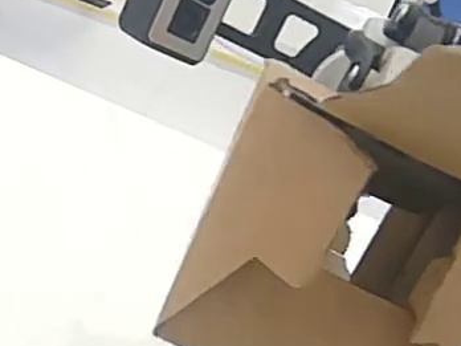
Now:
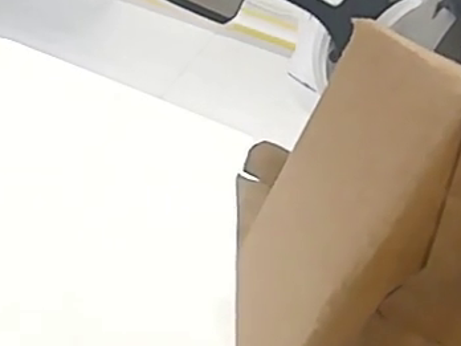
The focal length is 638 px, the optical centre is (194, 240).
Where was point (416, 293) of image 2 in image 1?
moved
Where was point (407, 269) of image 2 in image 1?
moved
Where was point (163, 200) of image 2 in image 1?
[151, 215]
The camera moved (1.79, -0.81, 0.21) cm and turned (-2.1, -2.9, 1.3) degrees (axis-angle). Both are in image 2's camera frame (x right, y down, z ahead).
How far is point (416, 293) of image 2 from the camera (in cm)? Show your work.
In image 1: it moved, so can't triangulate
Depth by eye ≈ 11.5 cm
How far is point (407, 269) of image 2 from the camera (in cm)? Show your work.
In image 1: it moved, so can't triangulate
Depth by eye ≈ 11.3 cm
